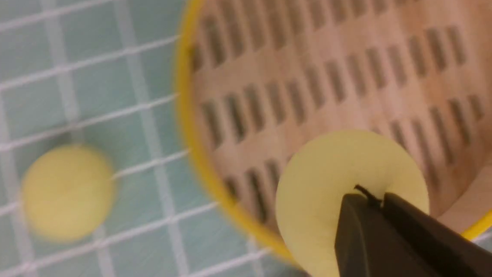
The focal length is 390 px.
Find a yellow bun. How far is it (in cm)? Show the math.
Position in the image: (69, 191)
Endpoints: (68, 145), (68, 241)
Size in the image = 241 - 145 = 96 px
True size ≈ 5.8 cm
Distance = focal length * true size / size in the image = 390 * 5.8 / 96 = 23.6 cm
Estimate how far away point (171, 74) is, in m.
0.28
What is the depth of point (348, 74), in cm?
25.5
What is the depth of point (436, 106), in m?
0.26
